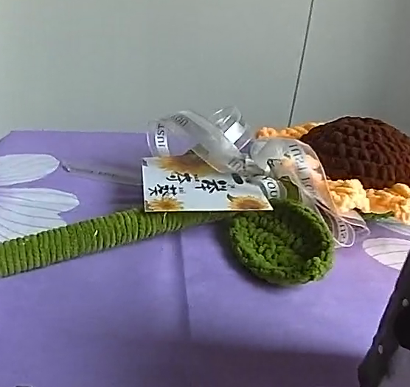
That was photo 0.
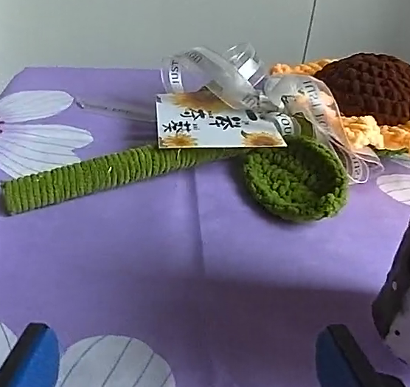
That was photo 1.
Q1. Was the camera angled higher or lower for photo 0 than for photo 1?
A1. higher

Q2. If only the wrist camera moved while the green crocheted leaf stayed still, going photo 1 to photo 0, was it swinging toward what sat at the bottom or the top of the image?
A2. the top

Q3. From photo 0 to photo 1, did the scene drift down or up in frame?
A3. up

